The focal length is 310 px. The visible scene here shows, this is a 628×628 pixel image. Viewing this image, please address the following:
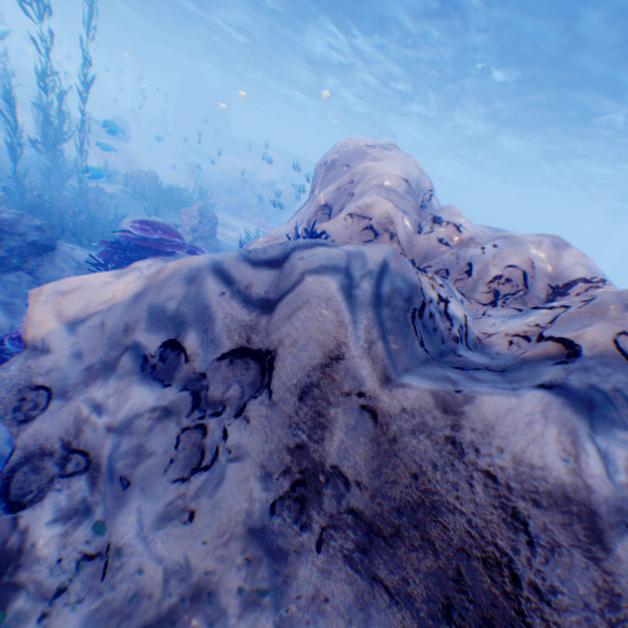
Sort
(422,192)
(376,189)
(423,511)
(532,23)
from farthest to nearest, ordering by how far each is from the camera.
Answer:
1. (532,23)
2. (422,192)
3. (376,189)
4. (423,511)

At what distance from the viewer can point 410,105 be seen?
1078 inches

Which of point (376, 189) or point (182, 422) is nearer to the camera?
point (182, 422)

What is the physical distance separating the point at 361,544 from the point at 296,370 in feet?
4.37

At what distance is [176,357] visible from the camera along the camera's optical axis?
118 inches

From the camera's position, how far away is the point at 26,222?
6.80 meters

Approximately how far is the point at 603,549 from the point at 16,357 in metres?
4.68

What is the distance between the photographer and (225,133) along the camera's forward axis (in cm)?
4178

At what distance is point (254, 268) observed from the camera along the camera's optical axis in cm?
294

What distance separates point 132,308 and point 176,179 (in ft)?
96.1

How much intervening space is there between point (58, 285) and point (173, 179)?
2845 centimetres

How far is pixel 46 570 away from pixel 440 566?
2.57 m

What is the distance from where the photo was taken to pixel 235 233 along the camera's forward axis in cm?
1778

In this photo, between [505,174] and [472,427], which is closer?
[472,427]

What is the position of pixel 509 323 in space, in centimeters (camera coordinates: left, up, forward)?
(-187, -9, 299)

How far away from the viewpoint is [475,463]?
188 cm

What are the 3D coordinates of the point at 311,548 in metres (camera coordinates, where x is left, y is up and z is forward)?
(0.02, -1.62, 2.17)

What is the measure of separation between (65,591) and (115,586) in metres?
0.36

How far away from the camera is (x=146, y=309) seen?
308 centimetres

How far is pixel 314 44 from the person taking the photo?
21766 millimetres

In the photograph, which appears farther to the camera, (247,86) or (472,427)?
(247,86)

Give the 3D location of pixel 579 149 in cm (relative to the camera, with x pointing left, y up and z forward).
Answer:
(-2090, 1294, 2472)

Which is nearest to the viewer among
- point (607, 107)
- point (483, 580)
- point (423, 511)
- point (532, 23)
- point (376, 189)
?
point (483, 580)
